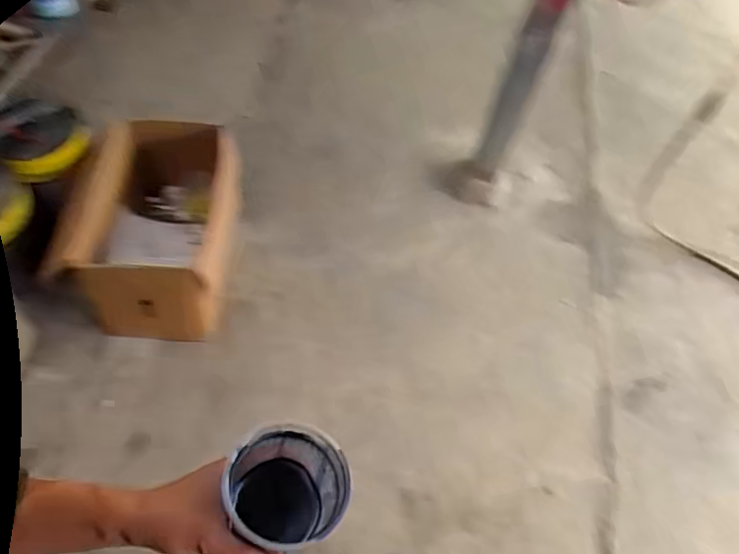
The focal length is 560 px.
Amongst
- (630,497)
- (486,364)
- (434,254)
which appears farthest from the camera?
(434,254)

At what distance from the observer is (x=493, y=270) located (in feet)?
6.181

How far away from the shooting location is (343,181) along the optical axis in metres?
1.911

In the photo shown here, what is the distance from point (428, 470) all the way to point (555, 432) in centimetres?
37.6

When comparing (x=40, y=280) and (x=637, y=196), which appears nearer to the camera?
(x=40, y=280)

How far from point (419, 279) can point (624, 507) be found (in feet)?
2.845

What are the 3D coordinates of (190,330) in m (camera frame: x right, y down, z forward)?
(-0.508, 0.152, 1.574)

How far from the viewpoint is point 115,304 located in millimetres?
1518

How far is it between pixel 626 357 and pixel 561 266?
0.372 m

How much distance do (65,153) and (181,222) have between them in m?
0.378

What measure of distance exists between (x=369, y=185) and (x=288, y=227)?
351 millimetres

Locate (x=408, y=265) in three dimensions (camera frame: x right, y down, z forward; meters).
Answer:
(0.130, -0.038, 1.860)

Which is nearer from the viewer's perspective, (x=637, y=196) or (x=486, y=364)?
(x=486, y=364)

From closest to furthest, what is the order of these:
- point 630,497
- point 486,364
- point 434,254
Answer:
point 630,497
point 486,364
point 434,254

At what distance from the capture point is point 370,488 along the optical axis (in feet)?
4.590

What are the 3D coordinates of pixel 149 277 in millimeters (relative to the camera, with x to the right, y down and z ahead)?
(-567, 1, 1433)

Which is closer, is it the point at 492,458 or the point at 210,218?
the point at 492,458

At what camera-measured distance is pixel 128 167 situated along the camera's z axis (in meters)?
1.820

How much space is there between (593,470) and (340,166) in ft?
4.232

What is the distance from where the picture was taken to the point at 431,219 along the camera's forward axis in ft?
6.365

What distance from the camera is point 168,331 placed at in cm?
158.3

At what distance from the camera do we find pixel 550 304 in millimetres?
1828

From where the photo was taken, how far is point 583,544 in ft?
4.512
